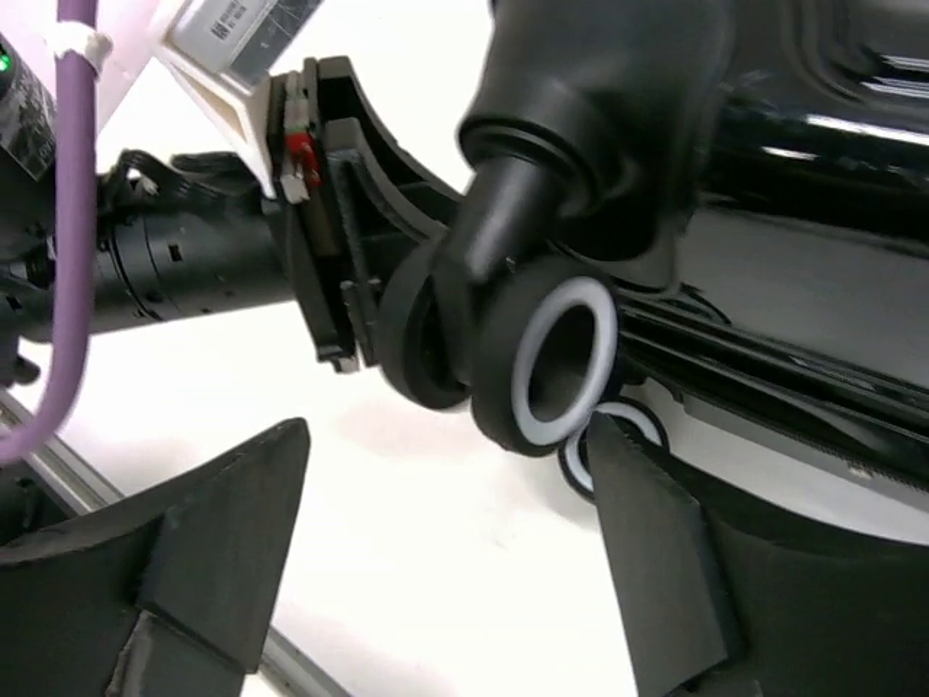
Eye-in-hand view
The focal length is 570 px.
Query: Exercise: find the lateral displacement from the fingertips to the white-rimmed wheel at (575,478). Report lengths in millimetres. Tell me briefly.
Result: That's 67 mm right.
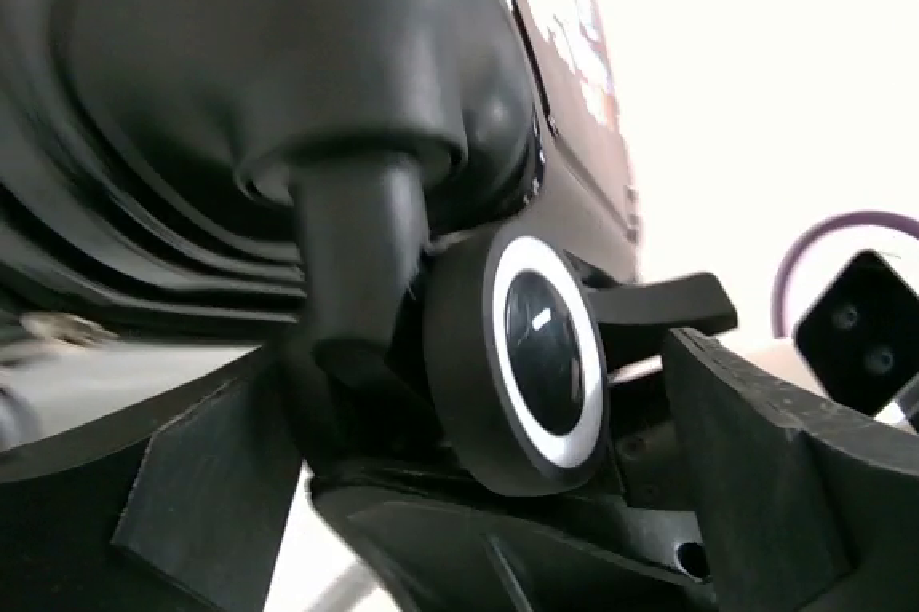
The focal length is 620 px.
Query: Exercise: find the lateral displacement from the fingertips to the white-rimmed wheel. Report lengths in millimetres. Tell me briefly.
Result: That's 6 mm right.
